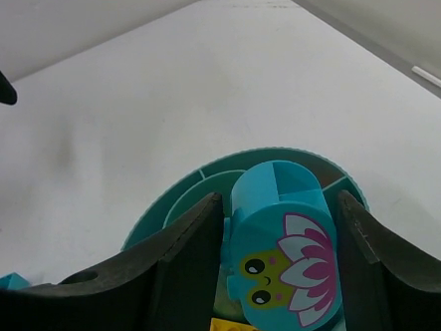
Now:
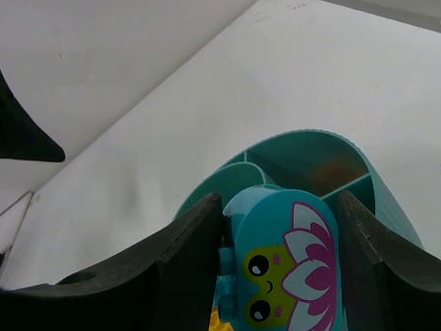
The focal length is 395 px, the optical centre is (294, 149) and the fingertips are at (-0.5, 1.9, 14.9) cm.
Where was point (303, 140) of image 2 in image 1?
[284, 156]
